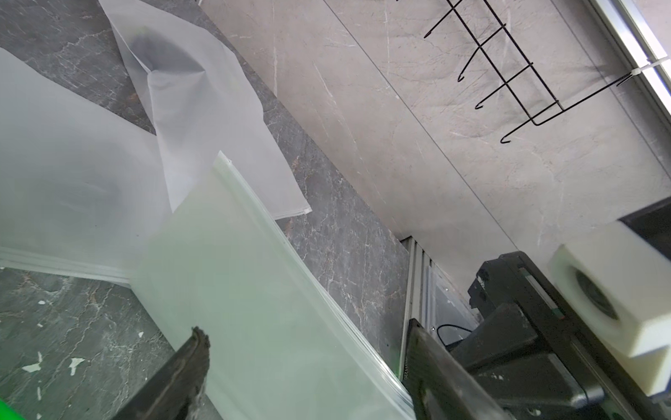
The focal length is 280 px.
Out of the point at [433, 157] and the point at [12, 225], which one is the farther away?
the point at [433, 157]
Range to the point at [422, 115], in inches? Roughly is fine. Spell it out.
twenty-three inches
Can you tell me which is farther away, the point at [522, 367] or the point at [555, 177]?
the point at [555, 177]
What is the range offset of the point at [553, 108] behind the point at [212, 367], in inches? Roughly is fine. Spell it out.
thirteen inches
